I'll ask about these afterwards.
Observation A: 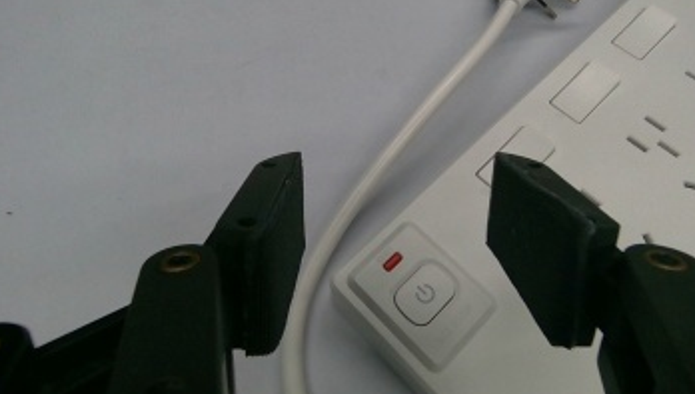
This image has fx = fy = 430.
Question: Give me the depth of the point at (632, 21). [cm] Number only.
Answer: 17.3

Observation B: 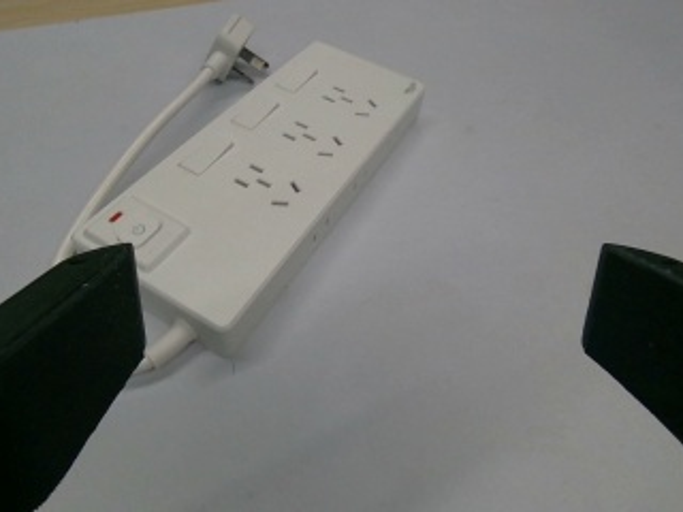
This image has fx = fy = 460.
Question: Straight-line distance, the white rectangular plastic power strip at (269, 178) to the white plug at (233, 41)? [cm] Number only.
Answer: 11.8

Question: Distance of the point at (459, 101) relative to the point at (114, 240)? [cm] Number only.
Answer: 25.2

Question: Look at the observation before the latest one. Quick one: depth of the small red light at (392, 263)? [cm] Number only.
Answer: 13.4

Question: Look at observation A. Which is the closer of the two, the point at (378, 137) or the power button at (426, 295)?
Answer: power button at (426, 295)

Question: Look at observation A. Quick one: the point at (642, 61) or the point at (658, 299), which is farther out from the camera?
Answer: point at (642, 61)

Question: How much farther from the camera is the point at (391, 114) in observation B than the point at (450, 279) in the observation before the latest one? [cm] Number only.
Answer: 14.5

